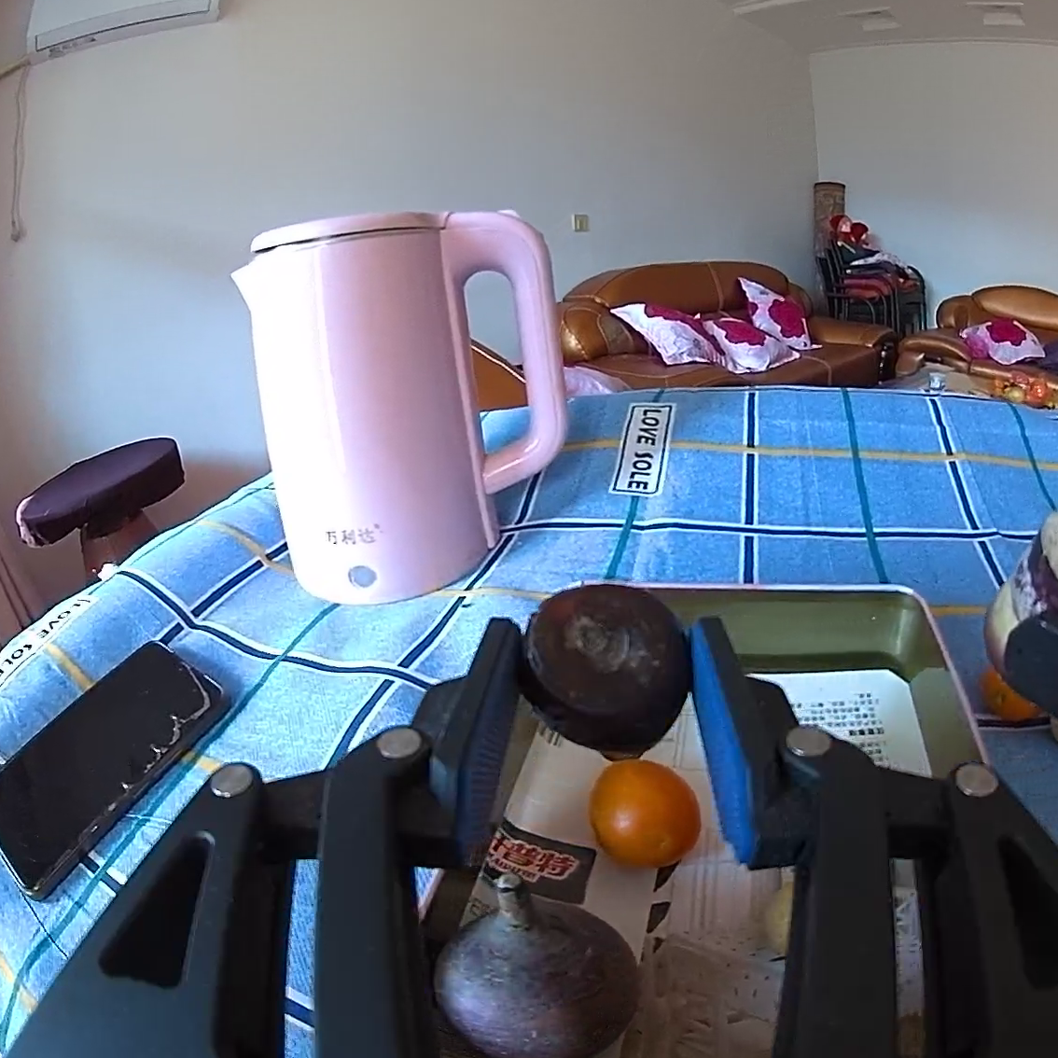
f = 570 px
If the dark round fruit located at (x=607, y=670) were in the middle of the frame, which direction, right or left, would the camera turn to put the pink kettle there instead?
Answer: left
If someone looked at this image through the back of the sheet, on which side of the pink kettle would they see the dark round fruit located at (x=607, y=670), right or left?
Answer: left
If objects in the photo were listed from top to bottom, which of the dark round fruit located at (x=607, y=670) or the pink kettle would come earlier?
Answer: the pink kettle
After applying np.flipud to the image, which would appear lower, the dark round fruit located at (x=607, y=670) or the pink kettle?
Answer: the pink kettle
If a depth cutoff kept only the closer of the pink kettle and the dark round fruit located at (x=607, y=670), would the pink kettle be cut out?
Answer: yes
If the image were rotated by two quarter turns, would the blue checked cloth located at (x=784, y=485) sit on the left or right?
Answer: left
